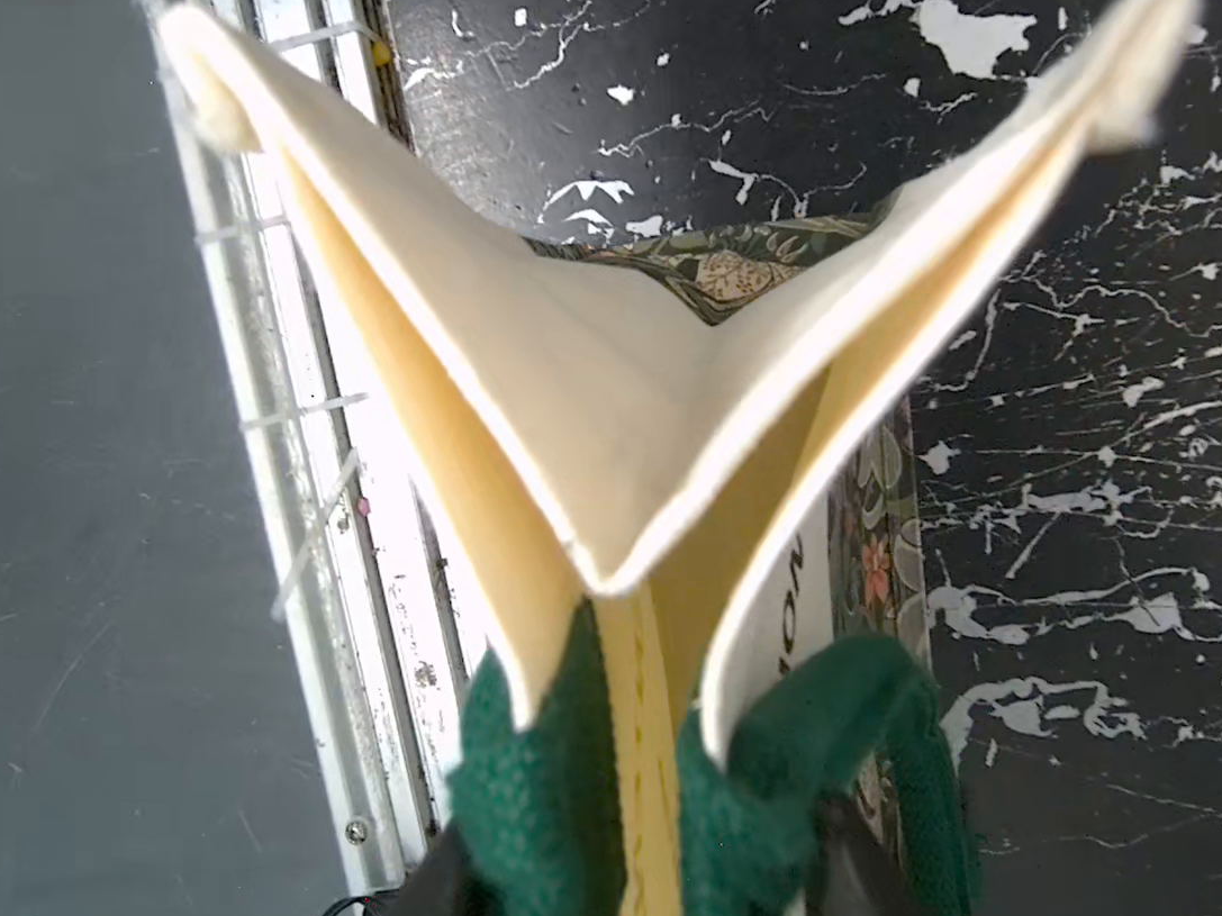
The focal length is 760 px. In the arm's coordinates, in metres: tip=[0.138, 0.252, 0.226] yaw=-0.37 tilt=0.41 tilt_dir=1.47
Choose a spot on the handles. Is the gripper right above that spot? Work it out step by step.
Handles: at (543, 767)
Going straight down, the gripper lands at: (660, 833)
Error right in the picture ≈ -0.009 m
Error up in the picture ≈ 0.020 m
Picture right, in the arm's axes = (cos(yaw), sin(yaw)) = (cos(-0.37), sin(-0.37)) = (0.932, -0.362)
Picture up, in the arm's axes = (-sin(yaw), cos(yaw)) = (0.362, 0.932)
Move = error right * picture right + error up * picture up = -0.009 * (0.932, -0.362) + 0.020 * (0.362, 0.932) = (-0.001, 0.022) m
Target = tip + move = (0.138, 0.252) + (-0.001, 0.022) = (0.137, 0.274) m
Distance to move = sqrt((-0.001)^2 + 0.022^2) = 0.022 m
Lined up (within 0.02 m)? 0.022 >= 0.02, so no
